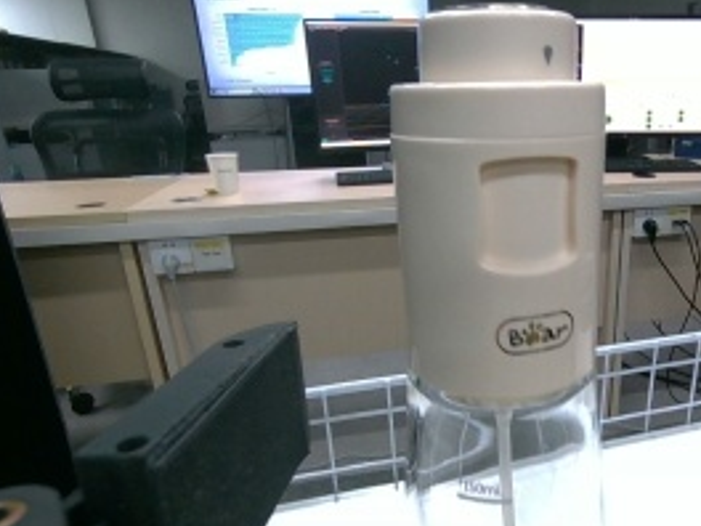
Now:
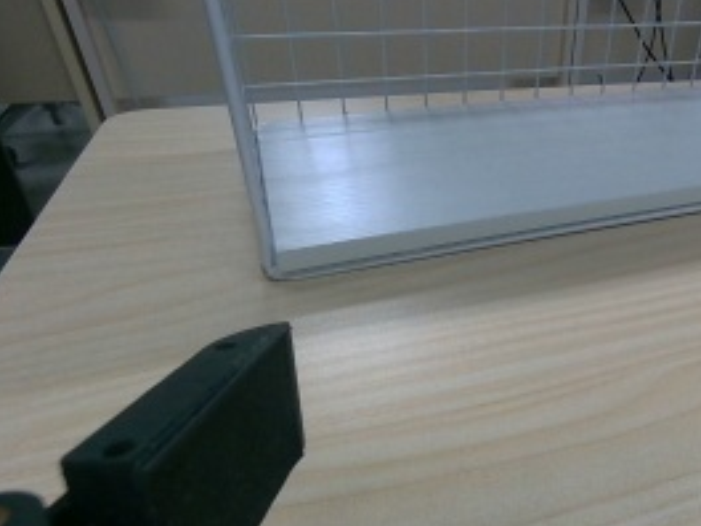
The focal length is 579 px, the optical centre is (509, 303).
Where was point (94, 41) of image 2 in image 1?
[171, 328]
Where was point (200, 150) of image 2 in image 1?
out of view
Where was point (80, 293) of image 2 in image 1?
out of view
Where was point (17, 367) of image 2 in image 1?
out of view
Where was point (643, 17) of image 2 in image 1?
[684, 270]
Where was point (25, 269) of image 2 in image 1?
out of view
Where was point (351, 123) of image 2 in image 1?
out of view
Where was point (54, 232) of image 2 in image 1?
out of view
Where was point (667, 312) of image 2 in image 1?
out of view
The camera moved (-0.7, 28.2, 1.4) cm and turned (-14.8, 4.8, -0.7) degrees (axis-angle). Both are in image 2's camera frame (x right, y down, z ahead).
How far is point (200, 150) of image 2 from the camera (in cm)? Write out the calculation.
In image 1: out of view, so can't triangulate
Estimated depth ≈ 32.9 cm
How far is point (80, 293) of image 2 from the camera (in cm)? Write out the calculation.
In image 1: out of view, so can't triangulate
Estimated depth ≈ 21.2 cm
